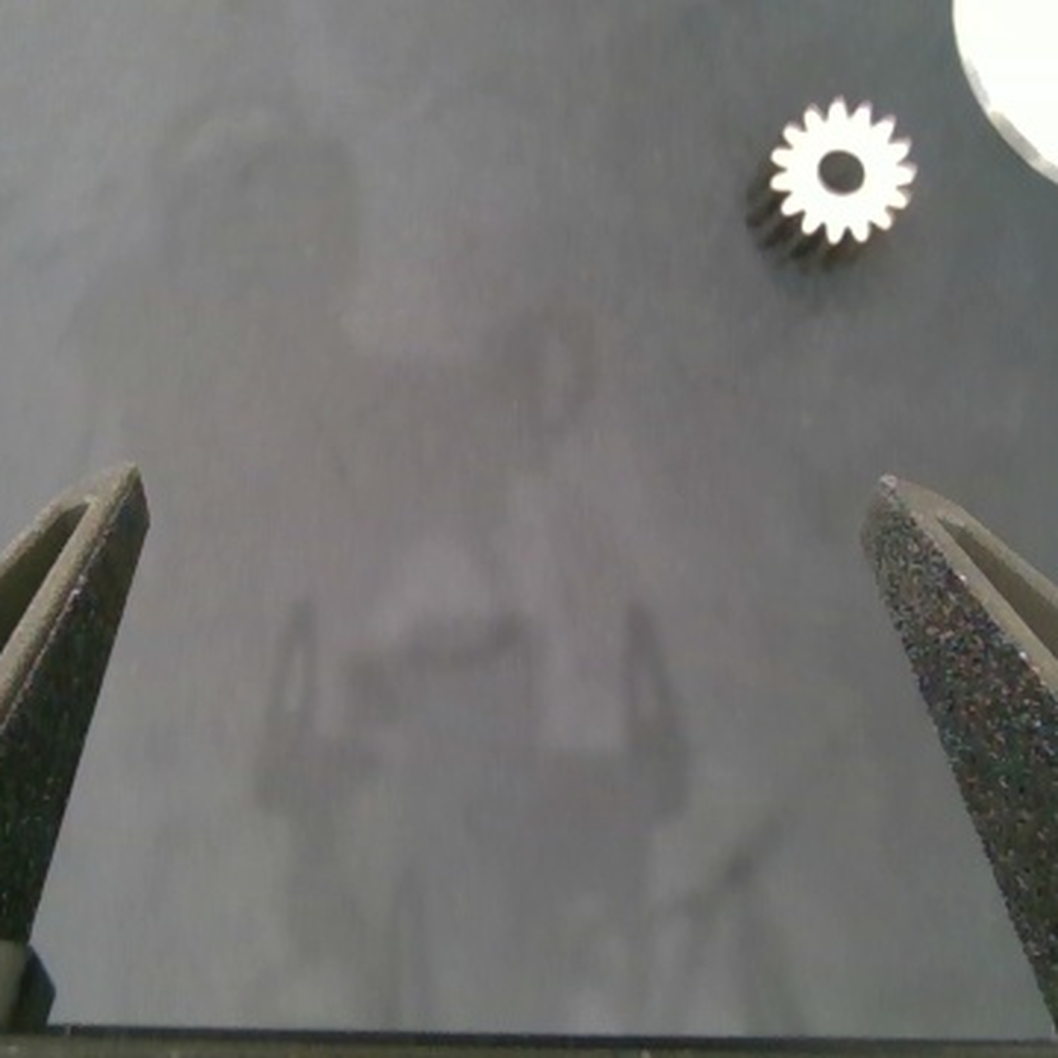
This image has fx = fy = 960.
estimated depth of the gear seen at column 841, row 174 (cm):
28.7
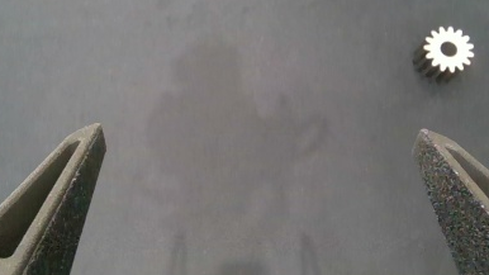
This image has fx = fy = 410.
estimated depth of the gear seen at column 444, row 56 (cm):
34.9
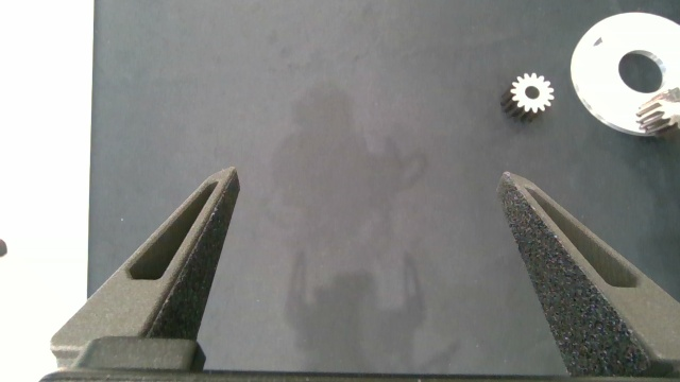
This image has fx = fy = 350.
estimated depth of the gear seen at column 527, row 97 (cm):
34.8
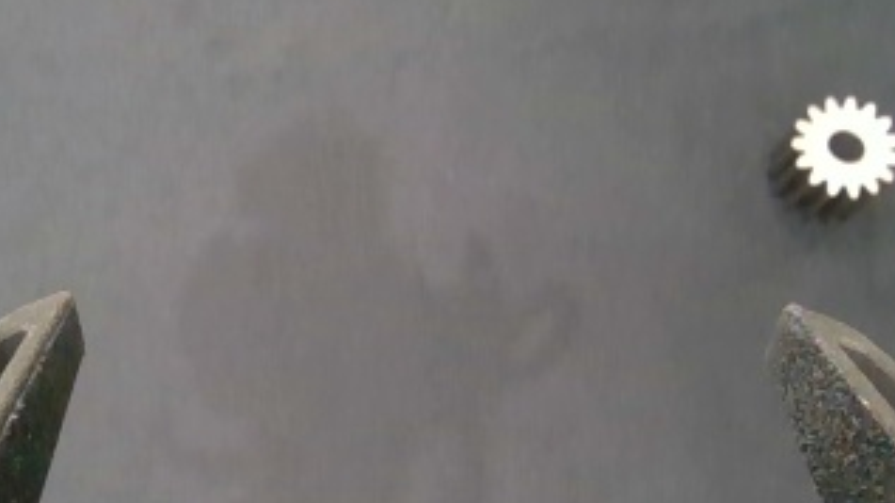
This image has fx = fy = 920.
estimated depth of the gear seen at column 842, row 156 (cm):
36.6
